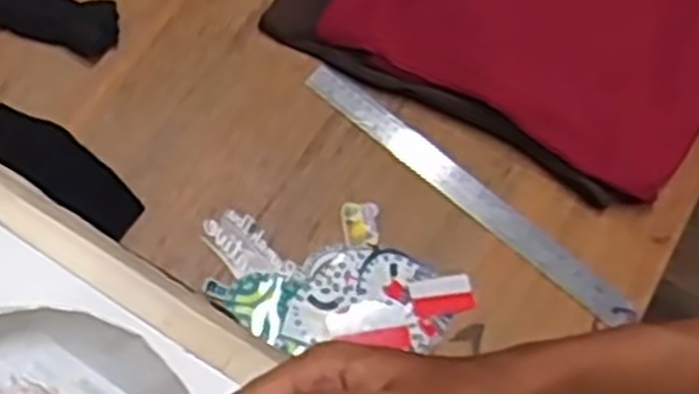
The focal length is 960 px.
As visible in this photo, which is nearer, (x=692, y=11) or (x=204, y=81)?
(x=204, y=81)

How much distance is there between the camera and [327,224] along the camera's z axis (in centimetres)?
81.1

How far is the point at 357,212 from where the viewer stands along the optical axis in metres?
0.815

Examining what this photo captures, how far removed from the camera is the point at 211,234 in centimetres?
79.6

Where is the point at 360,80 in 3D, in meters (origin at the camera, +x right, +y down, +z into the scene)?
(0.008, -0.103, 0.853)

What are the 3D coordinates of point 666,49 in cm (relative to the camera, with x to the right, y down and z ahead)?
(28.3, -13.3, 90.8)

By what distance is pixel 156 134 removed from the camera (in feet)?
2.643

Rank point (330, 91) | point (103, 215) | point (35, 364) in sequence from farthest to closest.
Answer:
point (330, 91) → point (103, 215) → point (35, 364)

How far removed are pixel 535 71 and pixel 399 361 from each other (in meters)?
0.483

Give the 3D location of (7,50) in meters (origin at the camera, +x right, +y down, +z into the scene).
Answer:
(-0.305, -0.131, 0.824)

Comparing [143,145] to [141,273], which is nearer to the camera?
[141,273]

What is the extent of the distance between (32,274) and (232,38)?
1.114 feet

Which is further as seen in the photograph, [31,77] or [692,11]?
[692,11]

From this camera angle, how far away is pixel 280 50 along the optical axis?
85.9 cm

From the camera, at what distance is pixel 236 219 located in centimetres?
79.9

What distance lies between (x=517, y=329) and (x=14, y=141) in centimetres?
44.6

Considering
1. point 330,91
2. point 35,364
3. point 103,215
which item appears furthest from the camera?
point 330,91

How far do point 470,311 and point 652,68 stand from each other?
287mm

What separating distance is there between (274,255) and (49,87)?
247mm

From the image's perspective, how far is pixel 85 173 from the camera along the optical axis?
786mm

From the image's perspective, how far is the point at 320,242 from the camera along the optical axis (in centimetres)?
80.5

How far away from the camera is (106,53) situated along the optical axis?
0.836m

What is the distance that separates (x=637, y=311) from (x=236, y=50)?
400 mm
